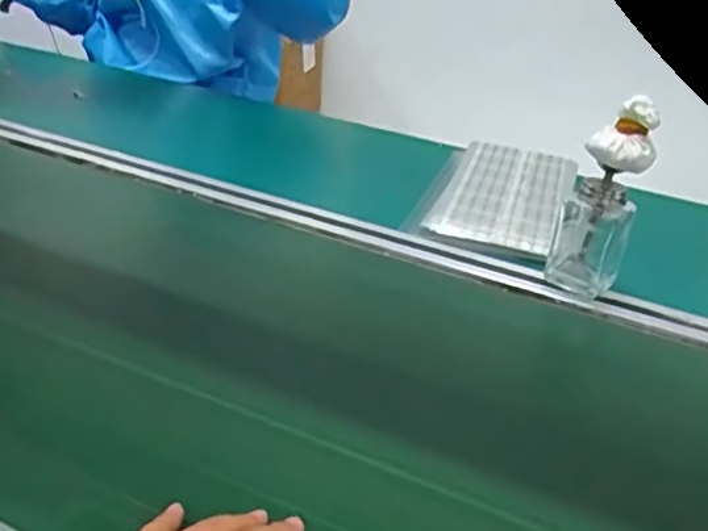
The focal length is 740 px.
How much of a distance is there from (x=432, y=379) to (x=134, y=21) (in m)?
1.111

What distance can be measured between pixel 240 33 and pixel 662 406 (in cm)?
102.5

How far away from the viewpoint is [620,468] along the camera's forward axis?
1.775 ft

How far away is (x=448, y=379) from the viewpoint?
23.71 inches

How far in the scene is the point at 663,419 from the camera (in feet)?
1.877

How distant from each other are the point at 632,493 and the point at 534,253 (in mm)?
263

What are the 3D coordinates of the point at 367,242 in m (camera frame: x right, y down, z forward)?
(0.014, -0.023, 0.741)

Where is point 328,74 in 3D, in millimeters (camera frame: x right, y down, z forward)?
(-90, -675, 2598)

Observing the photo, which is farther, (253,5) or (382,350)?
(253,5)

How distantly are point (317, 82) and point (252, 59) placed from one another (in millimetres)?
1240

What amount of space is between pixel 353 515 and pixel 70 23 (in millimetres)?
1715

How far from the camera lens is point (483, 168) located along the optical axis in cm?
88.5

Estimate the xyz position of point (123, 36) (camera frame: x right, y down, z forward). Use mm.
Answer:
(-456, -453, 1454)

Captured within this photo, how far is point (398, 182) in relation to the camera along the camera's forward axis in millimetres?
1444

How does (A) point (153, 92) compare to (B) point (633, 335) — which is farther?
(A) point (153, 92)

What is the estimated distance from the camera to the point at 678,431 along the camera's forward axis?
0.562 m

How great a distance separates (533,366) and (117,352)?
1.118 feet

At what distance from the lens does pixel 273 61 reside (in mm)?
1427

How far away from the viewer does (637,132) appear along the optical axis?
611 millimetres

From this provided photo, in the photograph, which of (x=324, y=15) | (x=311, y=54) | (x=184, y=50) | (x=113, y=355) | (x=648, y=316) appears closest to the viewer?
(x=113, y=355)

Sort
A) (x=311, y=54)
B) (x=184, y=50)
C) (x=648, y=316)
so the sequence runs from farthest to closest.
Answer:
(x=311, y=54), (x=184, y=50), (x=648, y=316)

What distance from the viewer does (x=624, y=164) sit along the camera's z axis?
1.992 ft

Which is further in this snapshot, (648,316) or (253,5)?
(253,5)
